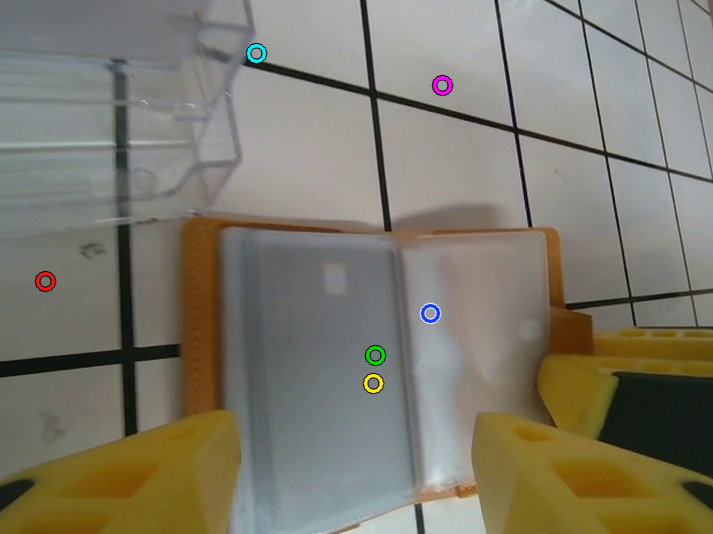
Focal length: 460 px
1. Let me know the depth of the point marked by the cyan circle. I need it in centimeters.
16.6 centimeters
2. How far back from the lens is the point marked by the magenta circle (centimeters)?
22.3 centimeters
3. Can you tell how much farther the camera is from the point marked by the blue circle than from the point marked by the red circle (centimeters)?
5.7 centimeters
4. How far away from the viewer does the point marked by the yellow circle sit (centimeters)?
15.9 centimeters
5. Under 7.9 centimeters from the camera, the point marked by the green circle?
no
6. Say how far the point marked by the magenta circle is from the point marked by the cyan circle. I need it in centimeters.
9.8 centimeters
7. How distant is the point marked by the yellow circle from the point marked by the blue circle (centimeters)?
3.6 centimeters
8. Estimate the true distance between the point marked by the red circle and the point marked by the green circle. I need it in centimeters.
10.2 centimeters
